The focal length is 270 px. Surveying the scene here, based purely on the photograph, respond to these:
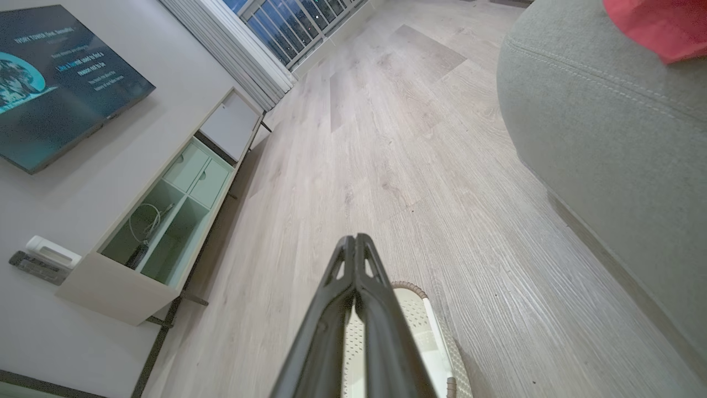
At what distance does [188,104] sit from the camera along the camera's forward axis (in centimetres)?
243.4

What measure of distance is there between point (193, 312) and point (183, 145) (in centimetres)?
96.0

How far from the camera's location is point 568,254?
19.11 inches

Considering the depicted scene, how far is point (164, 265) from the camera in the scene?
154.0 centimetres

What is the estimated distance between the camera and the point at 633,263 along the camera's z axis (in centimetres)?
27.4

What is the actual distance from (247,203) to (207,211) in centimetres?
32.1

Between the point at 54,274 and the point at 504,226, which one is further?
the point at 54,274

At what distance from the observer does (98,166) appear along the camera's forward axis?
4.907ft

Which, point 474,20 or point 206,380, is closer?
point 206,380

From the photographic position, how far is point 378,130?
1.290m

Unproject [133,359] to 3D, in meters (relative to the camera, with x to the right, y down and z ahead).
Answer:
(-1.033, 0.754, 1.266)

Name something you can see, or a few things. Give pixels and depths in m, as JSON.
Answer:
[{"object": "screen", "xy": [61, 71], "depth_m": 1.521}, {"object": "low open TV cabinet", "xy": [166, 220], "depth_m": 1.362}]

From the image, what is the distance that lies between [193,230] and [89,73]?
1.236m

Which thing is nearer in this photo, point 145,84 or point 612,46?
point 612,46

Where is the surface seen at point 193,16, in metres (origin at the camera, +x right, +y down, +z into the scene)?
(-1.800, -2.069, 3.050)

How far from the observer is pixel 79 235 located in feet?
4.118

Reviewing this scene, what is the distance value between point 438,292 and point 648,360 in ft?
1.083

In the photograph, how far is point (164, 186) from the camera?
1448 mm
